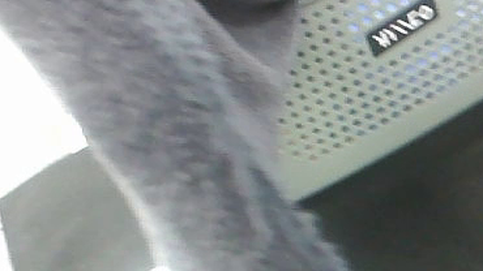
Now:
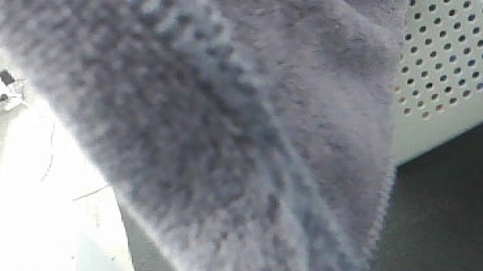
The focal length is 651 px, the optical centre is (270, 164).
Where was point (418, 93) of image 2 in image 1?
[305, 137]
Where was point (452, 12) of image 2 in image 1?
[335, 65]
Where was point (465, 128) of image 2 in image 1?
[347, 171]
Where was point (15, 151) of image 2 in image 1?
out of view
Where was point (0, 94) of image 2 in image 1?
out of view
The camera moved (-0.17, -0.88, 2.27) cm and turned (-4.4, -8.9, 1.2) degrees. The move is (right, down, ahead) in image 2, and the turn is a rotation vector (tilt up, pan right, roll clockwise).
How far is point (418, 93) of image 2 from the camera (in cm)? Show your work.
Same point in image 1: (305, 137)
Lens distortion: small
Without the rotation = (305, 137) rotated by (4.4, 8.9, -1.2) degrees = (408, 84)
Parallax in x = 408 − 418 = -10 px
Pixels from centre = 408 − 270 = 138 px
Depth = (focal length × move right − pixels from centre × move ahead) / parallax = (651 × (-0.17) − 138 × 2.27) / (-10) = (-110.67 − 313.26) / (-10) = -423.93 / (-10) = 42.4 cm
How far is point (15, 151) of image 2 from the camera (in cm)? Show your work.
Same point in image 1: out of view, so can't triangulate
Estimated depth ≈ 247.0 cm
